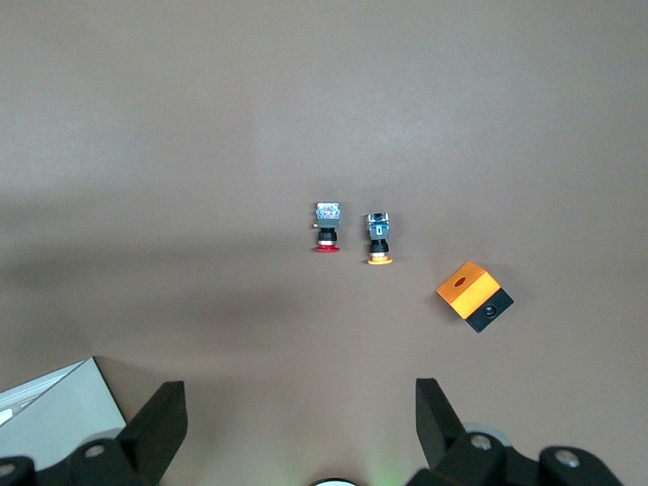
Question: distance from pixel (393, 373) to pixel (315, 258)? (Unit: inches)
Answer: ~9.5 inches

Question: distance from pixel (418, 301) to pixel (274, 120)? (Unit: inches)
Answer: ~14.4 inches

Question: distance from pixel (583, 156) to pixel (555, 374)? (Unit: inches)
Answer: ~14.5 inches

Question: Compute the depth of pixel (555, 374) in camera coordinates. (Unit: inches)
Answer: ~26.4 inches

